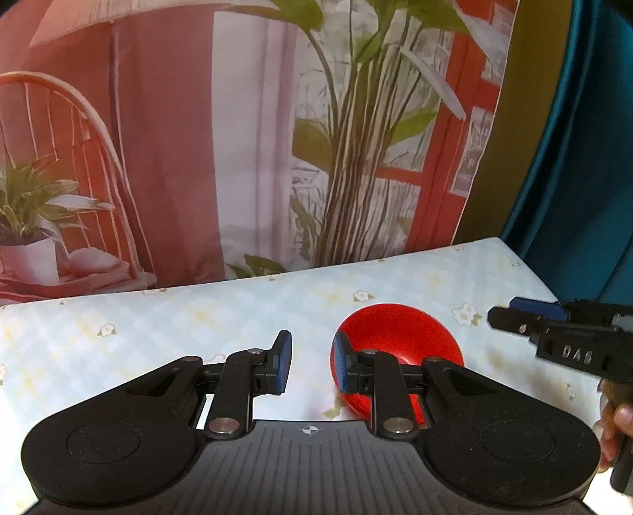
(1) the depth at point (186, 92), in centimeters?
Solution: Around 25.1 cm.
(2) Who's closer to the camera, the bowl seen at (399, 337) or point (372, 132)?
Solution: It looks like the bowl seen at (399, 337) is nearer.
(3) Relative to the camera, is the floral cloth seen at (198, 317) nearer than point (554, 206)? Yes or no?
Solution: Yes.
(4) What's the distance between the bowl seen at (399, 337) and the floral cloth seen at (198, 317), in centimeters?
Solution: 21.3 cm or so.
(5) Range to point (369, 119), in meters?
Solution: Estimated at 0.321 m.
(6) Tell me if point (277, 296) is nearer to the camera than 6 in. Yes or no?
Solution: No.
